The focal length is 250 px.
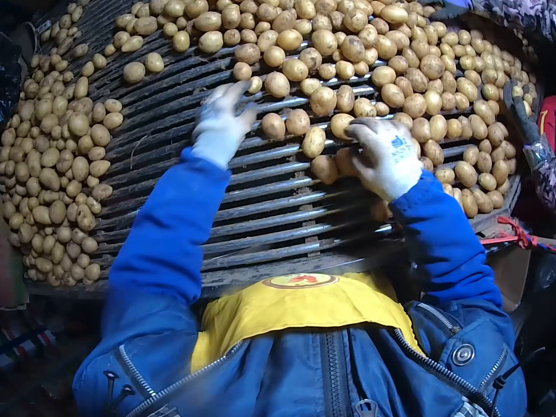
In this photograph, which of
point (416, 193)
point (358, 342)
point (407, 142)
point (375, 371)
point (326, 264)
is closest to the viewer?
point (375, 371)

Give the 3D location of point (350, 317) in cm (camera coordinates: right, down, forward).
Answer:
(5.5, 8.2, 16.8)

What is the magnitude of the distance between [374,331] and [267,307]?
0.299ft

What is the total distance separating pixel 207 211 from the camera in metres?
0.331

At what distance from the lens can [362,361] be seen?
142mm

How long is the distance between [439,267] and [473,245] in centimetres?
6.1

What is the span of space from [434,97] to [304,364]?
1.658ft

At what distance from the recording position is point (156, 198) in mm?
302

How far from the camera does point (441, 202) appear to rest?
0.265m

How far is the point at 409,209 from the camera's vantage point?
283mm

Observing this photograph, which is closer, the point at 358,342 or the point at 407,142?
the point at 358,342

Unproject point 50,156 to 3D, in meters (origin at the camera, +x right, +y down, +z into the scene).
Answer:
(-0.568, -0.124, 0.415)

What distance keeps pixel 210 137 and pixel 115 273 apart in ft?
0.763

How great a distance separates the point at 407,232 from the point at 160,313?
0.322 metres

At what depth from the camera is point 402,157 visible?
28.9cm

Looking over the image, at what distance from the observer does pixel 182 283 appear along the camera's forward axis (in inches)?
11.97

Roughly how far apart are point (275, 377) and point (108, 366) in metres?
0.134

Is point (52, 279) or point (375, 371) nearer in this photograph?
point (375, 371)

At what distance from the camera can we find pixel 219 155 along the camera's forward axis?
33.9cm

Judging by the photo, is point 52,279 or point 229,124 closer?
point 229,124

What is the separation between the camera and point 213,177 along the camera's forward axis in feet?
1.073

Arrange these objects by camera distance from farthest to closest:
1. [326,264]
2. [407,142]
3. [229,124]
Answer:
[326,264] → [229,124] → [407,142]

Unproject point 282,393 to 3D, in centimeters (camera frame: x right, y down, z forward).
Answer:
(0.6, 12.0, 12.8)
